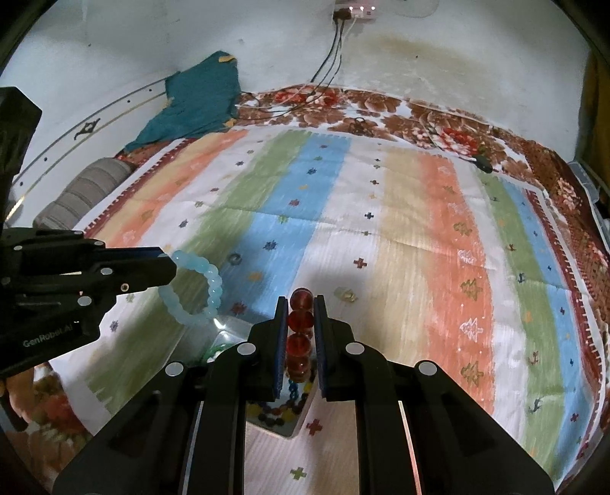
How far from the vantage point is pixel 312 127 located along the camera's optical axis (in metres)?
0.687

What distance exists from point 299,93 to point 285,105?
113mm

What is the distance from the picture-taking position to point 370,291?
0.307m

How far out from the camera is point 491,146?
574 mm

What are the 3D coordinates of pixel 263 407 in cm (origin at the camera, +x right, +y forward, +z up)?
(-4.5, 21.1, -17.4)

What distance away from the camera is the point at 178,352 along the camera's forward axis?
20.0 cm

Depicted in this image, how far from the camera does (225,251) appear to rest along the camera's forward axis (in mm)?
366

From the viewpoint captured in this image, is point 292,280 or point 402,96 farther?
point 402,96

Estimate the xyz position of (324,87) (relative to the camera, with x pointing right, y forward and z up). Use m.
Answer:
(0.084, 0.820, 0.682)

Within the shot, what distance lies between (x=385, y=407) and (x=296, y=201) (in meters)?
0.416

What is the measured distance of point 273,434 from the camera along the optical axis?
0.144m

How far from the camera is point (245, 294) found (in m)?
0.315

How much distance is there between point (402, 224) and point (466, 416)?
37.7 cm

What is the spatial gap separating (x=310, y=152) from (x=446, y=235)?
0.387 metres

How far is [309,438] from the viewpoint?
0.605 feet

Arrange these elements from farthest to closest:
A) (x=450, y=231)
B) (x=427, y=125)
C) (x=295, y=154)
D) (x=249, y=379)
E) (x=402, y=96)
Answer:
1. (x=402, y=96)
2. (x=427, y=125)
3. (x=295, y=154)
4. (x=450, y=231)
5. (x=249, y=379)

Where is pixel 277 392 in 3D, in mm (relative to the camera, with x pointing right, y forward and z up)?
(-9, 69, -49)

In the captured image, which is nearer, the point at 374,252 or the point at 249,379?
the point at 249,379

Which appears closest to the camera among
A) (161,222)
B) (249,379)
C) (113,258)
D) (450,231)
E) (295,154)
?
(249,379)

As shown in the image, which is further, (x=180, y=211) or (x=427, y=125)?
(x=427, y=125)

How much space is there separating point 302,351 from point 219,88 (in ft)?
3.561

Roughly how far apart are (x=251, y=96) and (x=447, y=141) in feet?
2.704

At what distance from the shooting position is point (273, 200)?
1.463 feet
